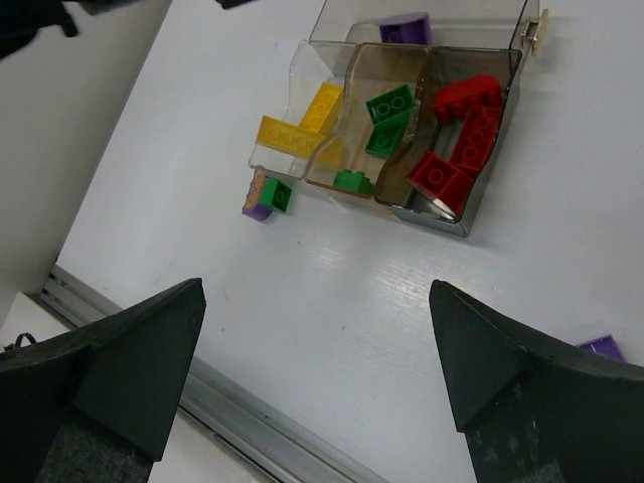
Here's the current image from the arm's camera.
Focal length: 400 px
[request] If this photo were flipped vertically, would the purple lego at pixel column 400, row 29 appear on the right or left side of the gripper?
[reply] right
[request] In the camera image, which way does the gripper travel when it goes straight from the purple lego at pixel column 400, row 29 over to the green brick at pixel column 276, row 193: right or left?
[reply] left
